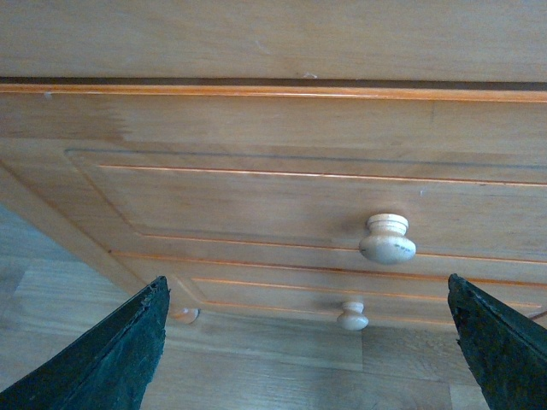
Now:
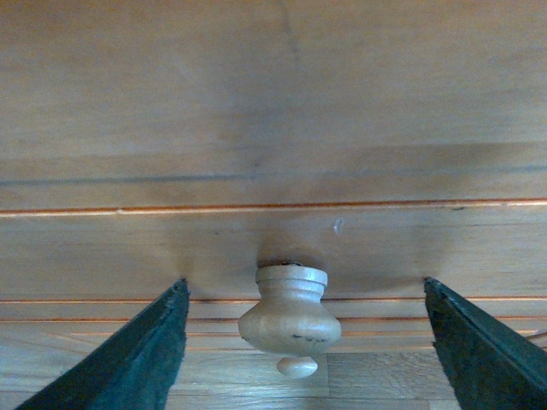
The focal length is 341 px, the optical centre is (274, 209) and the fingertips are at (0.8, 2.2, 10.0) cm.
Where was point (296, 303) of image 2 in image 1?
[393, 232]
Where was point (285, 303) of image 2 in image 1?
[387, 232]
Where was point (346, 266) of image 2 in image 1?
[419, 219]
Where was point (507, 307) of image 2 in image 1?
[515, 270]
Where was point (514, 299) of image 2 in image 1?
[518, 261]
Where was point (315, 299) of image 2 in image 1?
[402, 233]
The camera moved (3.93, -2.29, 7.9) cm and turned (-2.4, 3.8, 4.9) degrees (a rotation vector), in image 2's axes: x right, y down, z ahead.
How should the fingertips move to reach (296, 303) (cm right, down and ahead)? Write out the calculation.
Match in image 1: (393, 232)
Lens distortion: small
Corrected for the turn = (393, 232) rotated by (2.4, -3.8, -4.9) degrees = (369, 208)
Shift in y = 208 − 303 = -95 px
Pixels from centre = 208 − 209 = -1 px
Depth = (focal length × move down − pixels from centre × move ahead) ÷ shift = (341 × (-2.29) − (-1) × 7.9) ÷ (-95) = (-780.89 − (-7.9)) ÷ (-95) = -772.99 ÷ (-95) = 8.1 cm
Right of the camera = (x − centre x) × depth ÷ focal length = (296 − 274) × 8.1 ÷ 341 = 0.5 cm
Down from the camera = (y − centre y) × depth ÷ focal length = (303 − 209) × 8.1 ÷ 341 = 2.2 cm
Offset = (right, down, depth) − fingertips = (0.5, 2.2, 8.1) − (0.8, 2.2, 10.0) = (-0.3, 0.0, -1.9) cm
Would closing now pinch that exact spot? yes
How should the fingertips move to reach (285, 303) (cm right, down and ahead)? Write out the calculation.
Match in image 1: (387, 232)
Lens distortion: small
Corrected for the turn = (387, 232) rotated by (2.4, -3.8, -4.9) degrees = (363, 209)
Shift in y = 209 − 303 = -94 px
Pixels from centre = 209 − 209 = 0 px
Depth = (focal length × move down − pixels from centre × move ahead) ÷ shift = (341 × (-2.29) − 0 × 7.9) ÷ (-94) = (-780.89 − 0) ÷ (-94) = -780.89 ÷ (-94) = 8.3 cm
Right of the camera = (x − centre x) × depth ÷ focal length = (285 − 274) × 8.3 ÷ 341 = 0.3 cm
Down from the camera = (y − centre y) × depth ÷ focal length = (303 − 209) × 8.3 ÷ 341 = 2.3 cm
Offset = (right, down, depth) − fingertips = (0.3, 2.3, 8.3) − (0.8, 2.2, 10.0) = (-0.5, 0.1, -1.7) cm
Would closing now pinch that exact spot? yes
